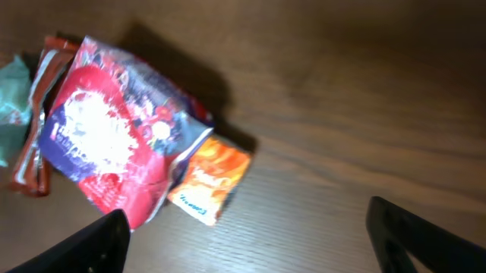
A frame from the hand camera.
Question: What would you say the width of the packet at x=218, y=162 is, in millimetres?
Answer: The packet at x=218, y=162: about 45 mm.

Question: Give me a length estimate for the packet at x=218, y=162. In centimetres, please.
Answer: About 7.1 cm.

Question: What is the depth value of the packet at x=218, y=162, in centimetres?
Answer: Close to 21.2 cm.

